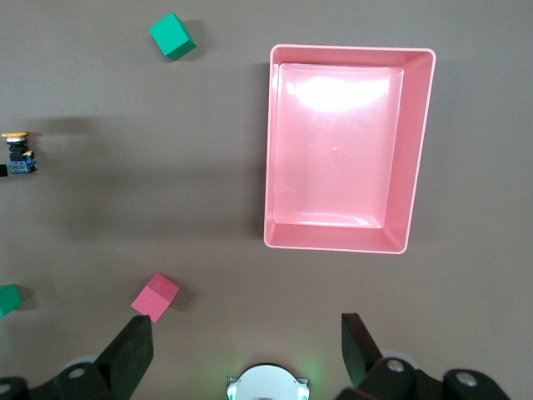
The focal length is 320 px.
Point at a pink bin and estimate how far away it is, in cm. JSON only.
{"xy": [348, 106], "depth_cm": 58.2}
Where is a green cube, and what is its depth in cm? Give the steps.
Position in the image: (171, 35)
Edges: (159, 46), (186, 28)
Size in pixels = √((186 − 159)² + (46 − 28)²) = 32 px
Actual size ≈ 5.3 cm
Distance from the camera = focal length × actual size ÷ size in pixels = 320 × 5.3 ÷ 32 = 53.0 cm
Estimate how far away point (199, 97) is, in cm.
59.8
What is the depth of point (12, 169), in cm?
62.8
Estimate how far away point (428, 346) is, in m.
0.710
